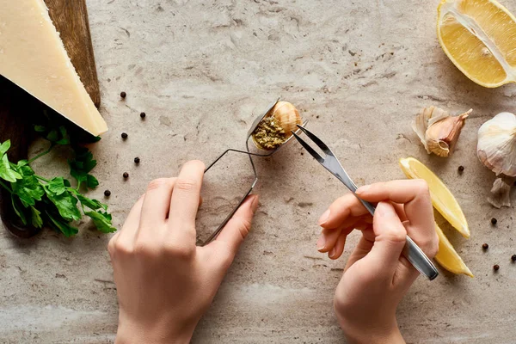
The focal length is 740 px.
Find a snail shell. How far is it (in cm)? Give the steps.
Location: (277, 126)
Endpoints: (257, 147), (295, 107)
Apparent span = sqrt((295 - 257)^2 + (147 - 107)^2) = 55 px
Physical span: about 4.1 cm
Depth = focal length * physical span / apparent span = 740 * 4.1 / 55 = 55.2 cm
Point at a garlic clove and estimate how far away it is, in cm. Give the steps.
Location: (439, 130)
Endpoints: (412, 124), (459, 134)
Apparent span = sqrt((459 - 412)^2 + (134 - 124)^2) = 48 px
Physical span: about 3.7 cm
Depth = focal length * physical span / apparent span = 740 * 3.7 / 48 = 57.0 cm
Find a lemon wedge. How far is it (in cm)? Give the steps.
Location: (438, 193)
Endpoints: (407, 157), (469, 236)
Apparent span = sqrt((469 - 407)^2 + (236 - 157)^2) = 100 px
Physical span: about 7.5 cm
Depth = focal length * physical span / apparent span = 740 * 7.5 / 100 = 55.5 cm
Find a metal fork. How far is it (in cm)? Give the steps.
Location: (351, 186)
Endpoints: (297, 125), (435, 277)
Apparent span = sqrt((435 - 297)^2 + (277 - 125)^2) = 205 px
Physical span: about 13.7 cm
Depth = focal length * physical span / apparent span = 740 * 13.7 / 205 = 49.5 cm
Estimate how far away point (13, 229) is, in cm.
55.9
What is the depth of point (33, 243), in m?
0.567
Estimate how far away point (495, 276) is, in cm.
57.2
